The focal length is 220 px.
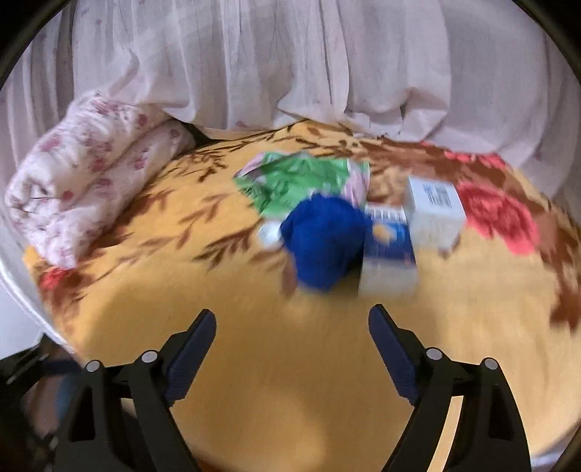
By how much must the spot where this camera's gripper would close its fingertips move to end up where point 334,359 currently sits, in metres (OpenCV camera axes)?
(0.028, 0.039, 0.013)

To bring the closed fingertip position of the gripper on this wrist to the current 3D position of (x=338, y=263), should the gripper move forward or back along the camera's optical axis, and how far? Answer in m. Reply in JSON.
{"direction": "forward", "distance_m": 0.052}

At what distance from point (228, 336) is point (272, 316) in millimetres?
40

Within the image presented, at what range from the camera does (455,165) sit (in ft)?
1.141

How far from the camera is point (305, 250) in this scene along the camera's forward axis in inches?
6.94

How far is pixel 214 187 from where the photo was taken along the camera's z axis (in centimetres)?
38.0

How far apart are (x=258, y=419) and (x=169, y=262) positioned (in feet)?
0.701

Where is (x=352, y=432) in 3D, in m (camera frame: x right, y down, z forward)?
(0.037, 0.113, 0.102)

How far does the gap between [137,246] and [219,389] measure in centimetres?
28.1

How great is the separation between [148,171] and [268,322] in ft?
1.701

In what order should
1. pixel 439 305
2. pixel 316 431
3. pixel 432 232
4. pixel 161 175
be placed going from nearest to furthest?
pixel 316 431 < pixel 439 305 < pixel 432 232 < pixel 161 175

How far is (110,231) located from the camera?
0.369m

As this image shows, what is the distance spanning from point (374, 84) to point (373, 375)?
1.753 feet

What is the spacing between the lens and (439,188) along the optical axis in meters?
0.207

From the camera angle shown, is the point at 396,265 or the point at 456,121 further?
the point at 456,121

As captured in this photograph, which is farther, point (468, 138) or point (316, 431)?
point (468, 138)

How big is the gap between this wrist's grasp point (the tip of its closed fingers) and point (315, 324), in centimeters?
4.6

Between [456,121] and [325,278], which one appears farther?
[456,121]

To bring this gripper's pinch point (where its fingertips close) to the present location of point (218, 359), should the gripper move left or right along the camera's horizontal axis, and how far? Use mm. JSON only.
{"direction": "left", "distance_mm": 59}

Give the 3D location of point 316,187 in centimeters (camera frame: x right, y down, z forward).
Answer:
(2.8, -7.5, 25.5)

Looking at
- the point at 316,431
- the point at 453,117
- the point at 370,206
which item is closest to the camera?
the point at 316,431

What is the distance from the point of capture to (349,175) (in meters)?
0.228

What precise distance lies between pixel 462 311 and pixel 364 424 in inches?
5.06

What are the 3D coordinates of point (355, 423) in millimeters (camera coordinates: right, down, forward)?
(40, 108, 106)

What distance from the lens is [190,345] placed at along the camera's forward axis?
0.080 metres

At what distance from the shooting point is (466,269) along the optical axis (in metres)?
0.197

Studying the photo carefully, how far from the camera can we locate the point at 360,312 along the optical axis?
0.170m
